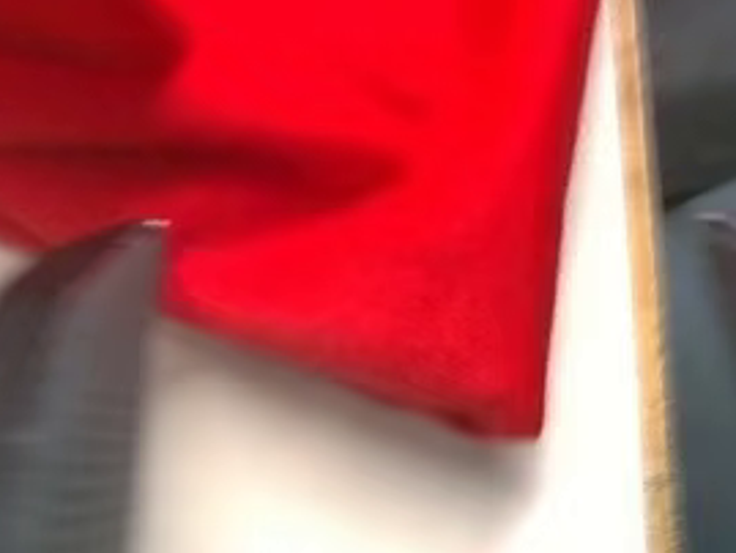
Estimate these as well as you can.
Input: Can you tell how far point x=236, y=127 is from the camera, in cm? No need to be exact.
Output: 11cm
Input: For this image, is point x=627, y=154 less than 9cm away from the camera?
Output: No
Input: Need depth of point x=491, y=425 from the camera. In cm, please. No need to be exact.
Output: 11cm
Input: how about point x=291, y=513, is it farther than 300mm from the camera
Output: No
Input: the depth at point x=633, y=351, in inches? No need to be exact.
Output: 5in
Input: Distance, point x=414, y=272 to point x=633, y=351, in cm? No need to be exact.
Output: 4cm
